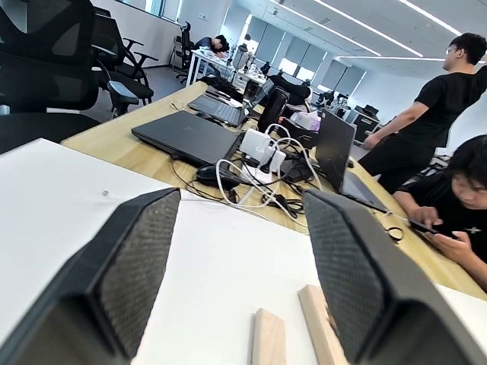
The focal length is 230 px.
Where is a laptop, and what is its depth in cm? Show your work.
Pixel: (186, 132)
Edges: (154, 121), (230, 157)
Span in pixels = √((230 - 154)² + (157 - 121)²) = 84 px
Actual span ≈ 24.3 cm
Distance = focal length · actual span / span in pixels = 230 · 24.3 / 84 = 66.5 cm
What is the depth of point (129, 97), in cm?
107.4
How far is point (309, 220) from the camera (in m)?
0.096
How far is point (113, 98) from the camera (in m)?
1.117
